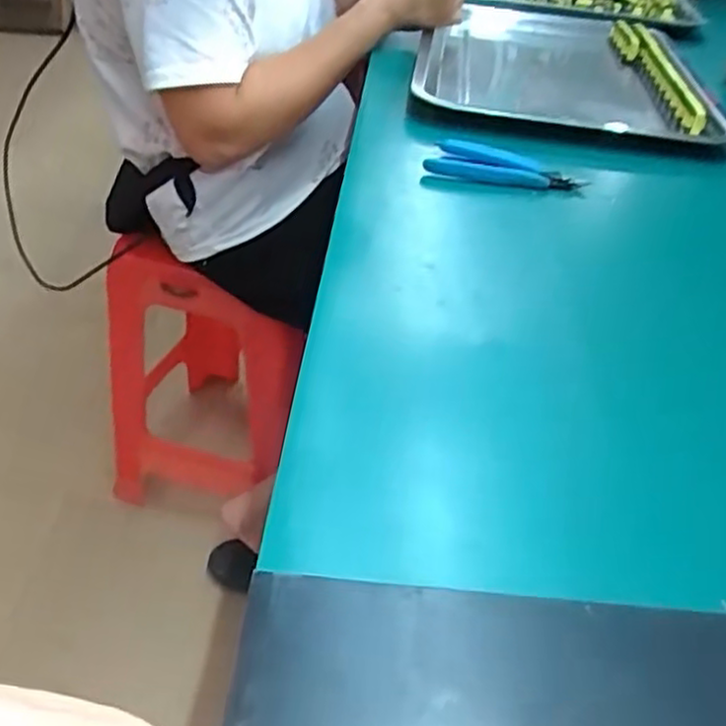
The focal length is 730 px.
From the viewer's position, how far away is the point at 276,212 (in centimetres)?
87.9

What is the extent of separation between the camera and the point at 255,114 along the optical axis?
0.74 metres

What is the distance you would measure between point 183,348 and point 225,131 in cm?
66.4

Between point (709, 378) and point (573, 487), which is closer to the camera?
point (709, 378)

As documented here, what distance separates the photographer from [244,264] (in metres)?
1.06

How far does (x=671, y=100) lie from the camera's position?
767 millimetres

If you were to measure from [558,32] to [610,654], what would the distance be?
33.49 inches

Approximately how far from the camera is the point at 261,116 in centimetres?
75.2

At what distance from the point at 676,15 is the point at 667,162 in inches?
17.86

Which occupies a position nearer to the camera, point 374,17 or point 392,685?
point 392,685

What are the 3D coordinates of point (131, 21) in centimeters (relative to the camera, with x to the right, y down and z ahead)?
(-23.6, -34.9, 74.6)

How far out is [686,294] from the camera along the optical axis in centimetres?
63.7

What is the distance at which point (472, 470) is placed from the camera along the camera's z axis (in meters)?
0.83

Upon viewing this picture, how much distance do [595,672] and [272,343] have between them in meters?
0.78

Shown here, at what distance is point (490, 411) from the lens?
779 millimetres

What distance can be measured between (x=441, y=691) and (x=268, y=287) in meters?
0.90

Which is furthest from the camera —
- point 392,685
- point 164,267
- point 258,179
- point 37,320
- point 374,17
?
point 37,320

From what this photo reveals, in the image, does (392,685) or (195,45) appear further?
(195,45)

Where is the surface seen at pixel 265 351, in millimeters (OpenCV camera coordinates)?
(-134, -16, 1006)

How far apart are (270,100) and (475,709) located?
65.2 cm

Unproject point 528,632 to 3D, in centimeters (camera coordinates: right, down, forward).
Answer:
(5.7, 9.3, 25.3)

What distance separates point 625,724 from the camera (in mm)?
233

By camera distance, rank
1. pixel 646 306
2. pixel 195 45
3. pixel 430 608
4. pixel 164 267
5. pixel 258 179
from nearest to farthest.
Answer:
pixel 430 608, pixel 646 306, pixel 195 45, pixel 258 179, pixel 164 267
